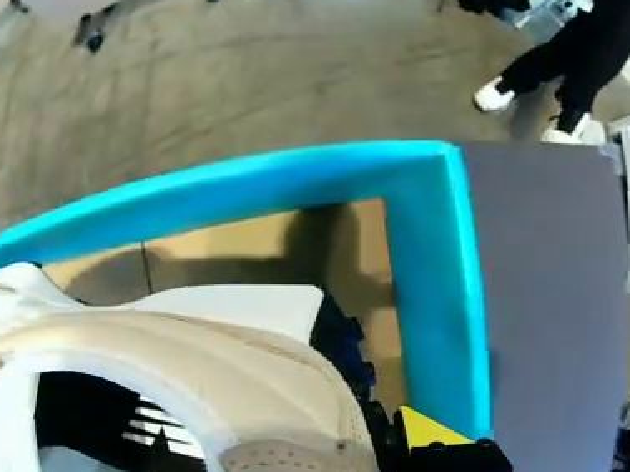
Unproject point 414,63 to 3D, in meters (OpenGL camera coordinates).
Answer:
(0.330, 0.630, -1.117)

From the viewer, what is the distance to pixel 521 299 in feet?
0.980

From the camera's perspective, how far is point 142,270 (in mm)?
279

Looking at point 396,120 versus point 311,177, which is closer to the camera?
point 311,177

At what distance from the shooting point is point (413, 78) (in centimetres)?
111.2

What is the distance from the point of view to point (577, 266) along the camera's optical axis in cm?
30.3

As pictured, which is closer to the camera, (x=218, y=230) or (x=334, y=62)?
(x=218, y=230)

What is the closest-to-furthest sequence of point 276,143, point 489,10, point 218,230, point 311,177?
1. point 311,177
2. point 218,230
3. point 276,143
4. point 489,10

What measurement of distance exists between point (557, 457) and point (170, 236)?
49.8cm

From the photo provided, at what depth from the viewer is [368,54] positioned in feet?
3.640

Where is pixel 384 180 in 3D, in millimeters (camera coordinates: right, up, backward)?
(43, 36, -215)

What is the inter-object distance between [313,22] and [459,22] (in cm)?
58.1

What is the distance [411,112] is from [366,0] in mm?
518

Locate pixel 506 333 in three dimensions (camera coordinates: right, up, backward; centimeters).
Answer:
(18.6, -9.3, -29.7)

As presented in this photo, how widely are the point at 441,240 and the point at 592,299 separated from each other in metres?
0.283

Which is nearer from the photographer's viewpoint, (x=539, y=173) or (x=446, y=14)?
(x=539, y=173)

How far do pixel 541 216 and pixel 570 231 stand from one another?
4.6cm

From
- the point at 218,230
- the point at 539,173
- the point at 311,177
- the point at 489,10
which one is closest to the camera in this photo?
the point at 311,177

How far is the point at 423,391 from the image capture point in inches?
9.47

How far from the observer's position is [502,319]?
0.297m

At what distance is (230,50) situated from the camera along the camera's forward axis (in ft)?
3.577

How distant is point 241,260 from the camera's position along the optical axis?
0.926ft

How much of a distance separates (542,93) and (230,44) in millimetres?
1226
